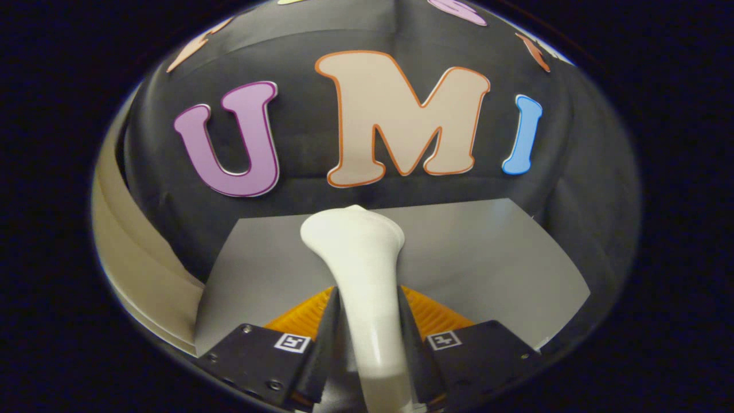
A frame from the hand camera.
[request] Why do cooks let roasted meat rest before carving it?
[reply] Resting helps the meat keep its juices when it's cut.
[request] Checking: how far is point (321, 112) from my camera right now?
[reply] 28.2 centimetres
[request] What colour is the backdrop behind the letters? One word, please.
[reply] Black
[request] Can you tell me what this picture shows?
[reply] A fisheye view shows a gripper holding a smooth white object in front of a dark backdrop with colourful letters spelling UMI.
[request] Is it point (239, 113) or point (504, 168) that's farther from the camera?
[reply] point (504, 168)
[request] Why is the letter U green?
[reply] It's not green; it's purple.
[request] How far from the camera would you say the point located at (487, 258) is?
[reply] 20.4 centimetres
